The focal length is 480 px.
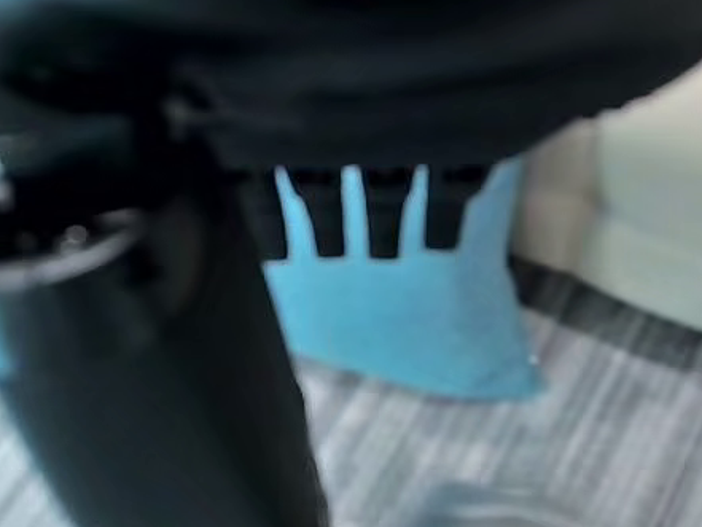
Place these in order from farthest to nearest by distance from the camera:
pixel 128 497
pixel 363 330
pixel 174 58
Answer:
pixel 363 330 → pixel 128 497 → pixel 174 58

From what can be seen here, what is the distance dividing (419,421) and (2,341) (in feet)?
1.96

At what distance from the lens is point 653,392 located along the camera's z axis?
52.8cm

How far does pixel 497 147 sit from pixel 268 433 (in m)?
0.06

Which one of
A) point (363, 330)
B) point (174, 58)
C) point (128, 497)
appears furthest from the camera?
point (363, 330)

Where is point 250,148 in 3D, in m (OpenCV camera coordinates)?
(-0.014, -0.017, 0.070)

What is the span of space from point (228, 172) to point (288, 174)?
2.7 cm

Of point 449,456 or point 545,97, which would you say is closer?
point 545,97

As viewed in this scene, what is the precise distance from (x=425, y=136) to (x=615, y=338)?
59.4 cm

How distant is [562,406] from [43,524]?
2.542 ft

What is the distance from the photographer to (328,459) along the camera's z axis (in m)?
0.64

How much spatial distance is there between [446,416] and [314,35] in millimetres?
605

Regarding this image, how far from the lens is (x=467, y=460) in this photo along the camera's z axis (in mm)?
573

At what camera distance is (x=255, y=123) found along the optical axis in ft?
0.21

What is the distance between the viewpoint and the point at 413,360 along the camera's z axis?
53.3 centimetres

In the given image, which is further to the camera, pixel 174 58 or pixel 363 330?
pixel 363 330

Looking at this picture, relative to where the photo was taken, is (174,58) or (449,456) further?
(449,456)

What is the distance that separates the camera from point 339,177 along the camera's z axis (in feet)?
0.34

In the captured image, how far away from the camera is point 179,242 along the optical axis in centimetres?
6.7

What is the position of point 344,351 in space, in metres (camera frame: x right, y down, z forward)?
(-0.007, 0.101, 0.557)

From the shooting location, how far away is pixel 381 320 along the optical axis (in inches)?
19.75

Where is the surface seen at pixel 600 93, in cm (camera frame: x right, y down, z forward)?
(3.3, -2.3, 6.1)

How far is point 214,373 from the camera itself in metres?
0.07
